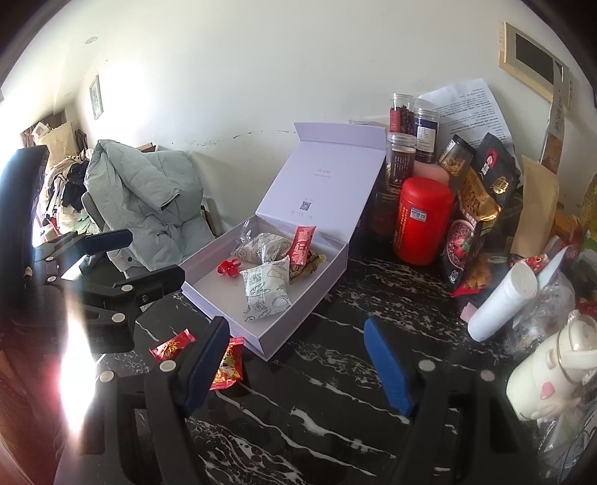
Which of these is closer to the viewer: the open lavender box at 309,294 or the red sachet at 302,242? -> In the comparison between the open lavender box at 309,294 and the red sachet at 302,242, the closer to the camera is the open lavender box.
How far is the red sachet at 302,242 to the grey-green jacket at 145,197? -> From the red sachet at 302,242 to the grey-green jacket at 145,197 it is 676mm.
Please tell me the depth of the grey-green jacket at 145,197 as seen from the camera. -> From the lens, the grey-green jacket at 145,197 is about 694mm away.
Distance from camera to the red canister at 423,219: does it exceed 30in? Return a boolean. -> false
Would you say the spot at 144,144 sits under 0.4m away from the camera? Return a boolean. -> false
